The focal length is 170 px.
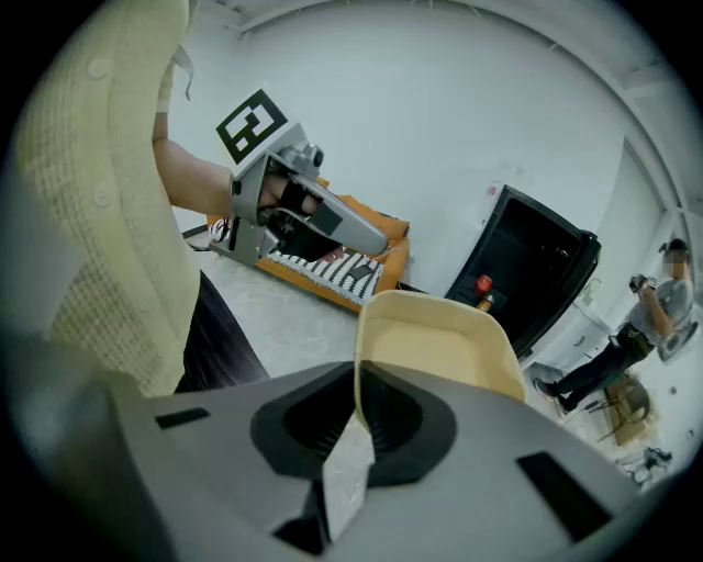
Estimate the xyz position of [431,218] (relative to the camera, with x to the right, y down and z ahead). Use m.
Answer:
(0.593, -0.462, 1.152)

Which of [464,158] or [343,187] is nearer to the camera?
[464,158]

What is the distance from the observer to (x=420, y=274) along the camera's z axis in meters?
1.418

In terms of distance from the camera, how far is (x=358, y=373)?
0.328ft

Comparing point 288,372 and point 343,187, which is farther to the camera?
point 343,187

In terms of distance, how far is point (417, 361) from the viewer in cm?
13.8

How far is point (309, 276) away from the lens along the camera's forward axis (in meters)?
0.981

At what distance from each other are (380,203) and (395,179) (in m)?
0.225

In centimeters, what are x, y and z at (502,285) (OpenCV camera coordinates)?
(79.4, 3.4, 70.5)

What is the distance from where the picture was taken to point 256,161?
100mm

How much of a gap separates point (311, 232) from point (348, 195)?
122.9 cm

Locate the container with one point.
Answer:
[435, 347]

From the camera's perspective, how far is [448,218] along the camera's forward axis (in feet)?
3.580

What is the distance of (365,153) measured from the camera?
110.1 centimetres

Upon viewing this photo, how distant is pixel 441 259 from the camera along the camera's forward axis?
4.156ft

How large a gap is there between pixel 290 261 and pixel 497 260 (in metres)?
1.164

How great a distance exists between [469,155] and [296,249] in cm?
132.6

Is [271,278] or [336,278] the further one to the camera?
[271,278]
